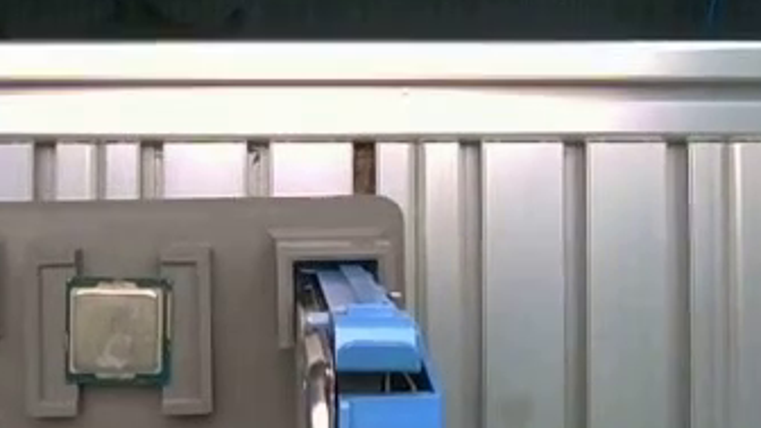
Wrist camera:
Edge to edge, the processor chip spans 1.3 inches.
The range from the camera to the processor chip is 12.3 inches.
